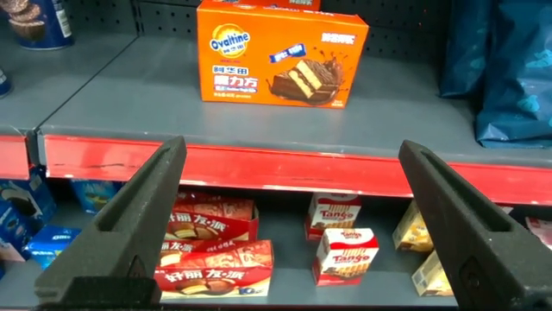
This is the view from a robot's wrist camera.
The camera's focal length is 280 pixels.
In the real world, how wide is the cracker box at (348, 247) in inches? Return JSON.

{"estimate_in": 4.3}

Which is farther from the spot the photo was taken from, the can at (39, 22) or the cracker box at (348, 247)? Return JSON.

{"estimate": "cracker box"}

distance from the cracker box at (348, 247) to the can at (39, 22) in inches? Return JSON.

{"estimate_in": 22.9}

